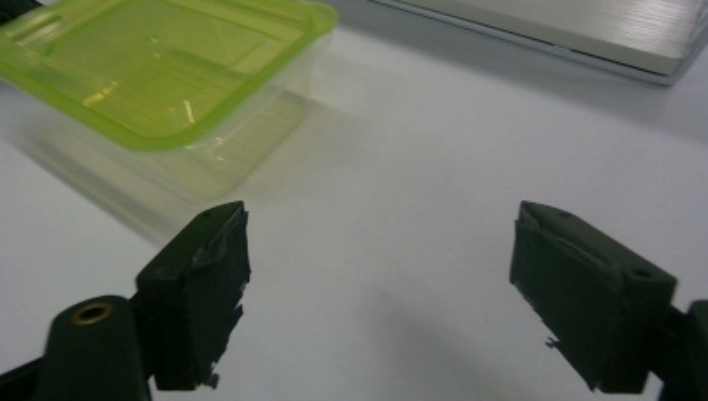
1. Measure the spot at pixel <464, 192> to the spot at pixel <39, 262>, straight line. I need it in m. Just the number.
0.195
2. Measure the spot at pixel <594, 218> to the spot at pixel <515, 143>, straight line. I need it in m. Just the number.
0.052
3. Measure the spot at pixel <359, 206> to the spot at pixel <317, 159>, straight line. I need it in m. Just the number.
0.037
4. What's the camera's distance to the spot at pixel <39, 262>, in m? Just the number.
0.167
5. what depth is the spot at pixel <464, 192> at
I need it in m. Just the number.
0.179
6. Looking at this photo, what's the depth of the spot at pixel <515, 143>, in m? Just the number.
0.195
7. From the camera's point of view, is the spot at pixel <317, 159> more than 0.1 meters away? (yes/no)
yes
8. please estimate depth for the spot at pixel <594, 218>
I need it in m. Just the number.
0.167
